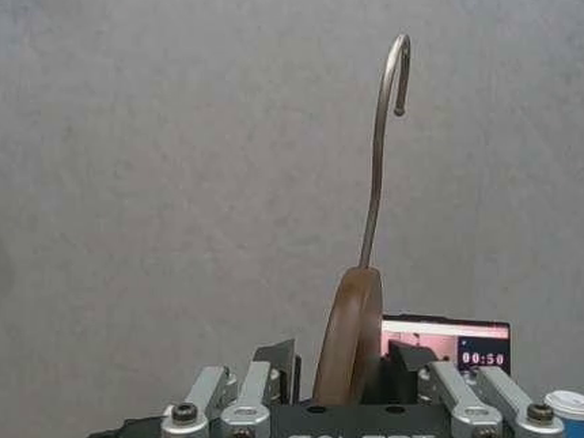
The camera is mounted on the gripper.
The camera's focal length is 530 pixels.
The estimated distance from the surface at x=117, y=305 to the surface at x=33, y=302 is 18 centimetres.
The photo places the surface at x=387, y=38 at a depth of 109 centimetres.
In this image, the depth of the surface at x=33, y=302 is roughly 116 centimetres.
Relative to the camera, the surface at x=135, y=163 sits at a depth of 115 centimetres.
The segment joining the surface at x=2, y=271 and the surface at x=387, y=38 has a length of 94 centimetres.
